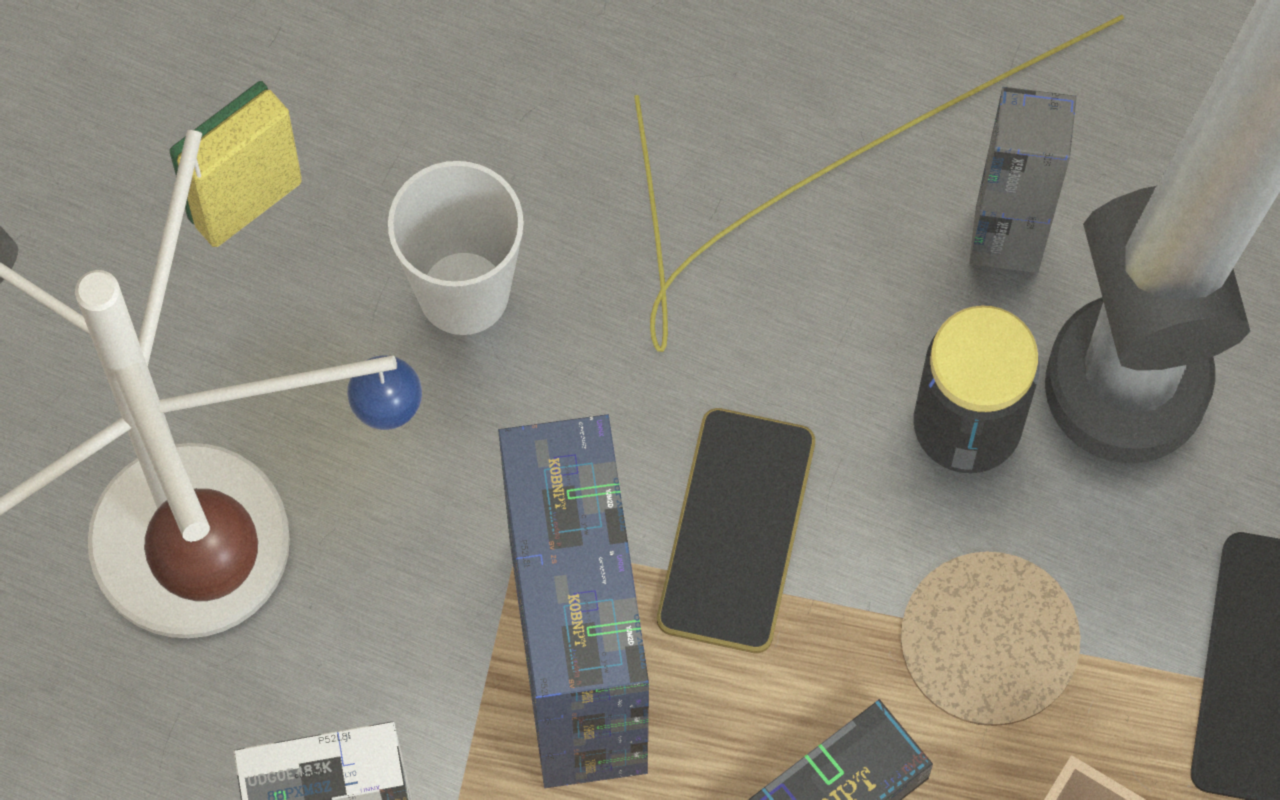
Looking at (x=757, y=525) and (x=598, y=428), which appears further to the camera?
(x=757, y=525)

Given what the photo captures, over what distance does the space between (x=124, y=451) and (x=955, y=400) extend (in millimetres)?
497

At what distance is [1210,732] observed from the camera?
2170mm

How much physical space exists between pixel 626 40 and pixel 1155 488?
16.84 inches

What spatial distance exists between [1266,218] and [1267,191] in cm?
38.6

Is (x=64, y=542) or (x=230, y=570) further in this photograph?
(x=64, y=542)

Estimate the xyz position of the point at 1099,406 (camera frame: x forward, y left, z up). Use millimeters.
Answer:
(2210, -269, -4)

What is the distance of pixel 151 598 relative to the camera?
2192mm

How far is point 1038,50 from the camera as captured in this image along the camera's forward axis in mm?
2326

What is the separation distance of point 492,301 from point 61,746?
0.359 meters

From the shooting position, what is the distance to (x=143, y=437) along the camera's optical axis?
6.172ft

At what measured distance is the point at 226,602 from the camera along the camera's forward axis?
86.25 inches

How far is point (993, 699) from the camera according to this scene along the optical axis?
2.181m

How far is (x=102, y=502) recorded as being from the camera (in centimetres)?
221.1

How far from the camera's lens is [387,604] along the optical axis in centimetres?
220.5

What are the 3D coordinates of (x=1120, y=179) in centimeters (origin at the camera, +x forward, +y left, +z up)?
(229.7, -29.3, 13.4)

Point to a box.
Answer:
(576, 600)

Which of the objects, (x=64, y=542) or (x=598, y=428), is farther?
(x=64, y=542)
